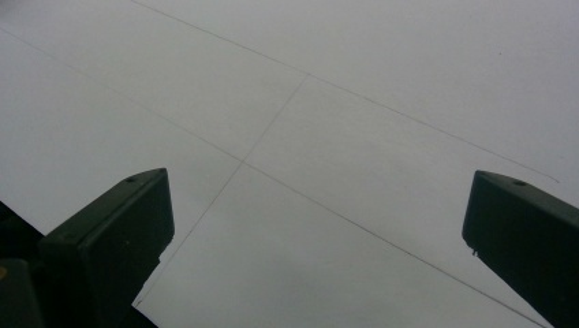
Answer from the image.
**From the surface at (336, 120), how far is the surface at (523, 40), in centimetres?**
I get 18.1cm.

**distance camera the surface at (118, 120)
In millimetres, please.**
Close to 231mm.

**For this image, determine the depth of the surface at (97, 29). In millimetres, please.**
Roughly 279mm.

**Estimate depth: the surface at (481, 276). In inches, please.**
The surface at (481, 276) sits about 6.7in away.

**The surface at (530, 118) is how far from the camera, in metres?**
Depth: 0.215m.

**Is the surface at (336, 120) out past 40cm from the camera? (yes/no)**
no

